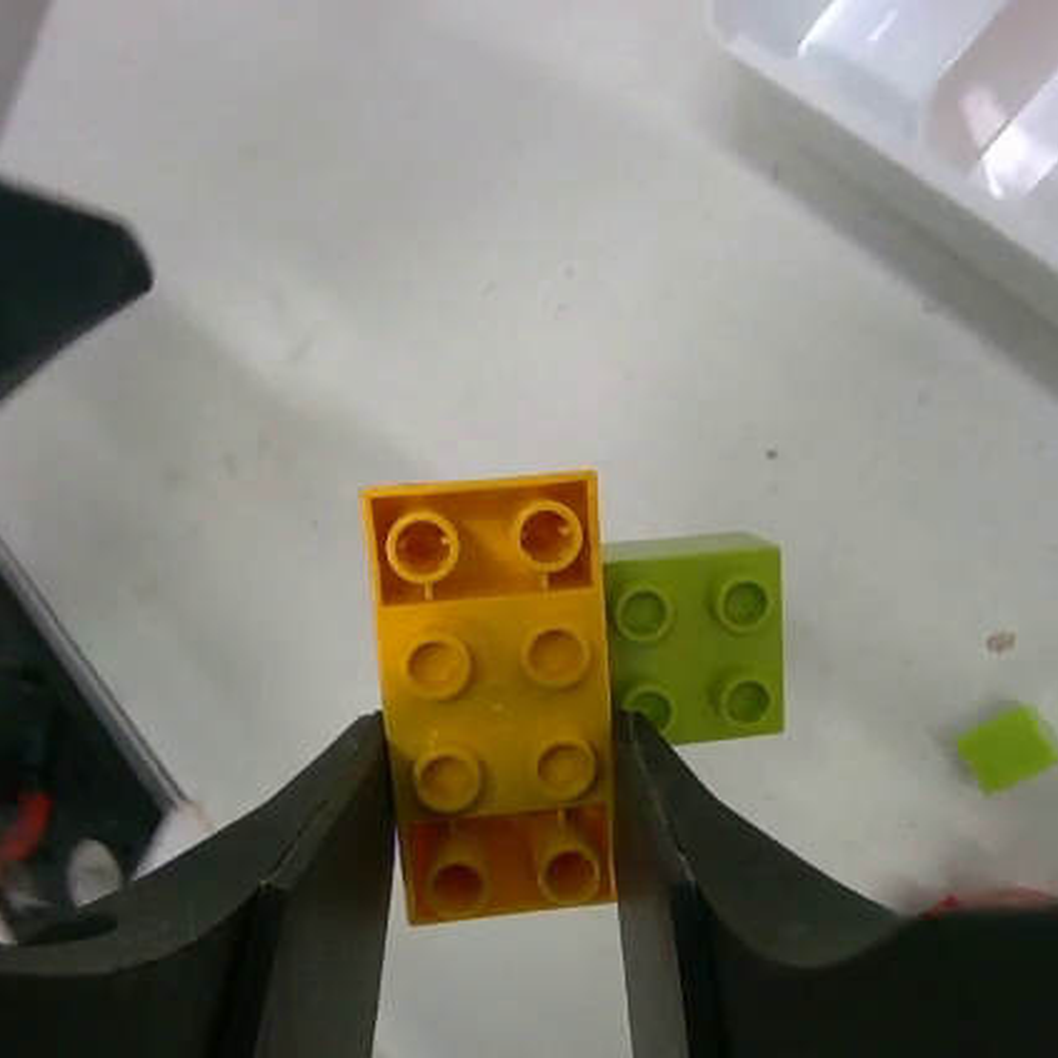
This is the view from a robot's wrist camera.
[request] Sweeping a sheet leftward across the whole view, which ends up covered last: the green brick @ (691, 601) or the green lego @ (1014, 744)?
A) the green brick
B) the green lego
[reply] A
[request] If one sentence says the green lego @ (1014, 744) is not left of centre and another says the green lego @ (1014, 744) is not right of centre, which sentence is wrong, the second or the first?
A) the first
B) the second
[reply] B
